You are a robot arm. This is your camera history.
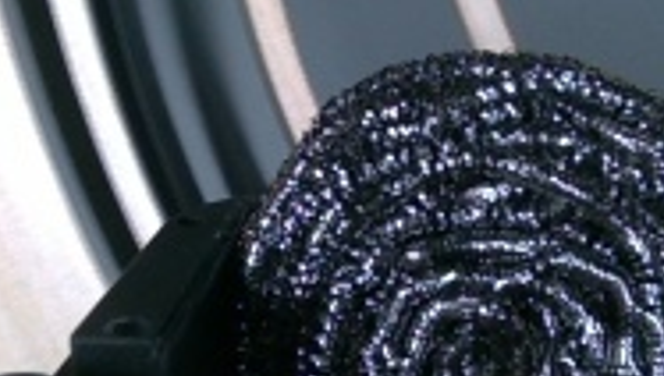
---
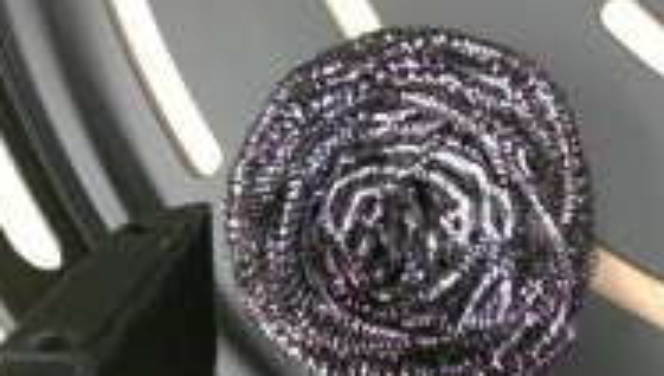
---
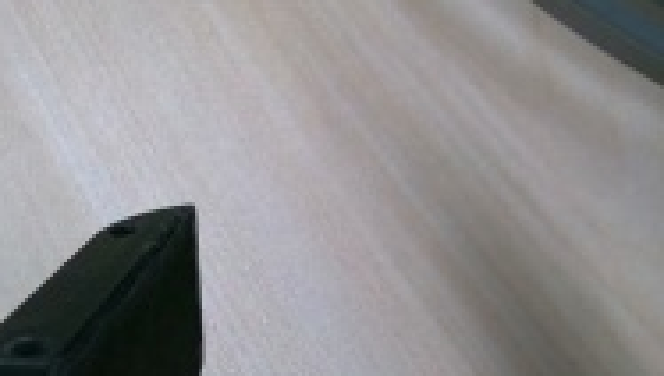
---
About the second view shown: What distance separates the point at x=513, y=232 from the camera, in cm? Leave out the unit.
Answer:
10.8
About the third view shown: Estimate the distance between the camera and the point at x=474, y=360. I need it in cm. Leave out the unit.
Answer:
15.3
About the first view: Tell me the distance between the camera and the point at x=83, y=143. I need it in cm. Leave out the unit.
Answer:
16.7
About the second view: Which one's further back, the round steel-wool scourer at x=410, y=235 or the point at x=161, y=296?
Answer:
round steel-wool scourer at x=410, y=235
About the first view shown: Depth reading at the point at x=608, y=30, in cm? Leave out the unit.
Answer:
14.3
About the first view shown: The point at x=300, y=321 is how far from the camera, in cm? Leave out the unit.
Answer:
6.9
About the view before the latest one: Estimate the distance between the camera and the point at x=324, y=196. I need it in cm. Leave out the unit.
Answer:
11.5
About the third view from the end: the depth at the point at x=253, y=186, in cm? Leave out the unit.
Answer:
15.8
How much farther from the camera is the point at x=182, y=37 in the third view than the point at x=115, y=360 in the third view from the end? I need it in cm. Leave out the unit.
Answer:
10.9
